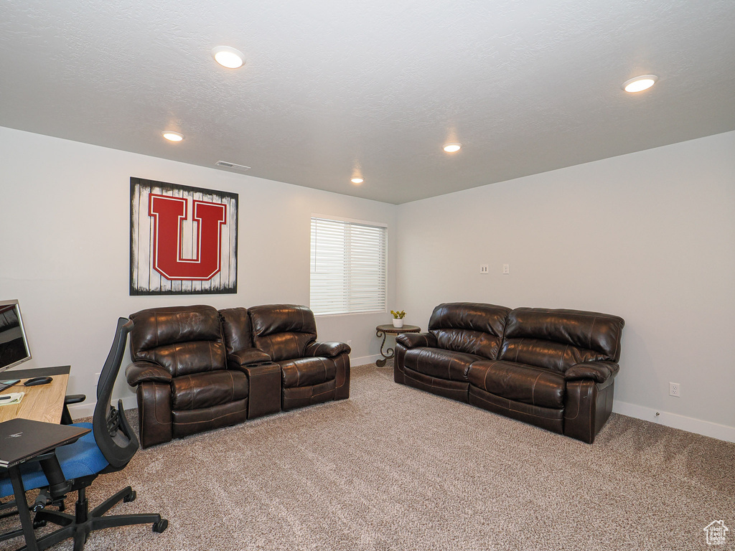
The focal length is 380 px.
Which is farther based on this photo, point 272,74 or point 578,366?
point 578,366

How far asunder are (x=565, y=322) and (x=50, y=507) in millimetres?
4335

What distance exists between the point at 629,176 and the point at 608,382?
203 centimetres

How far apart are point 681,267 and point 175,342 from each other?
190 inches

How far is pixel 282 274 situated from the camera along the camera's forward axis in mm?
4965

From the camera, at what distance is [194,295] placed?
4.24 m

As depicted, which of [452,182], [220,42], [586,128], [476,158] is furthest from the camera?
[452,182]

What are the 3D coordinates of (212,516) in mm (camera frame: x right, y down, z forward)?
(-879, 1373, 2133)

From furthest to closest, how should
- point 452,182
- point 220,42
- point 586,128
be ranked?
point 452,182, point 586,128, point 220,42

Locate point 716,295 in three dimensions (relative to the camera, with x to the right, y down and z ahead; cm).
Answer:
(302, 17, 325)

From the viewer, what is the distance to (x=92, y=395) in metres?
3.64

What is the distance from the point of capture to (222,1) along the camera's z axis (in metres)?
1.68

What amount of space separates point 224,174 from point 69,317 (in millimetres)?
2141

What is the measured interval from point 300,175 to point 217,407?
8.97 ft

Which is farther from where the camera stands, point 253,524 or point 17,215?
point 17,215

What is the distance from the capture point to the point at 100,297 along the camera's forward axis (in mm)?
3678

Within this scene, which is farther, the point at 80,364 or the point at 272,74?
the point at 80,364

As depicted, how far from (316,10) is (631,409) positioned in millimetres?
4317

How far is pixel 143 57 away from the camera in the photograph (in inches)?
83.5

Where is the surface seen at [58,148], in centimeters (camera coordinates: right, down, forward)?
(-283, -116, 343)

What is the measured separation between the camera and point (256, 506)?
2227 mm

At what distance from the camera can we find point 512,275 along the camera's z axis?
15.5 ft

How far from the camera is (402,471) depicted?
265 centimetres
